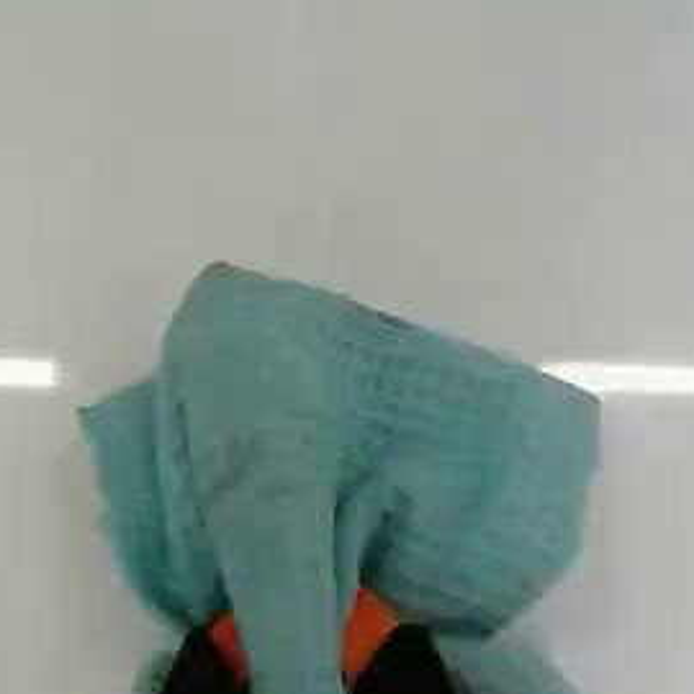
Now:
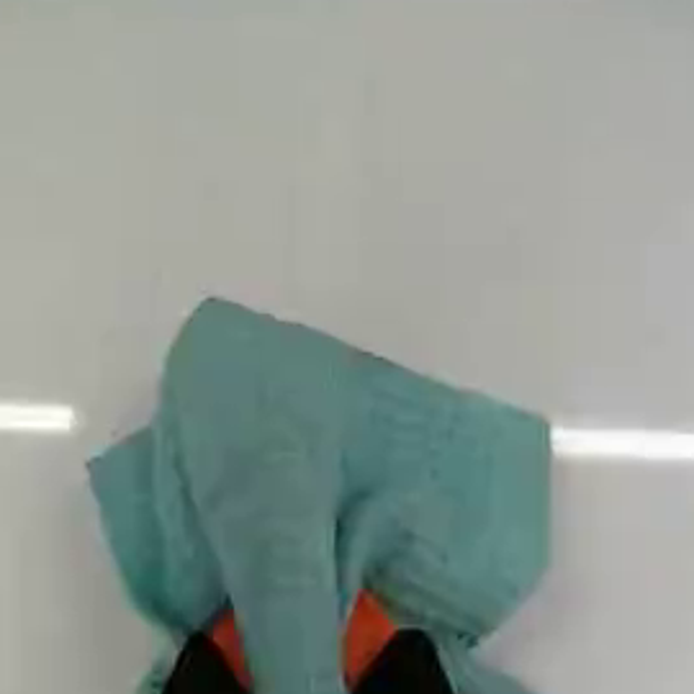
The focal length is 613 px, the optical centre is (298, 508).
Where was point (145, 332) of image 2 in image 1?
[68, 87]
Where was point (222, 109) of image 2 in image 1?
out of view
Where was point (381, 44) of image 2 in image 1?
out of view
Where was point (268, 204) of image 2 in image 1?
out of view
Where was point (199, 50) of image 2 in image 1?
out of view
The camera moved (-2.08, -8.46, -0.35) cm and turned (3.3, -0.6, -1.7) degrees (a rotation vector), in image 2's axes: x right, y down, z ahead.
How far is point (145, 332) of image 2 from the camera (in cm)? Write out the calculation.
In image 1: (68, 87)
Lens distortion: small
Without the rotation = (68, 87) rotated by (-3.3, 0.6, 1.7) degrees = (95, 132)
Disparity in y = 132 - 332 = -200 px
Pixels from centre = 132 - 508 = -376 px
Depth = (focal length × move down - pixels from centre × move ahead) / disparity = (613 × (-8.46) - (-376) × (-0.35)) / (-200) = (-5185.98 - 131.6) / (-200) = -5317.58 / (-200) = 26.6 cm
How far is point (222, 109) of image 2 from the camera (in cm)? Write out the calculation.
In image 1: out of view, so can't triangulate
Depth by eye ≈ 29.0 cm
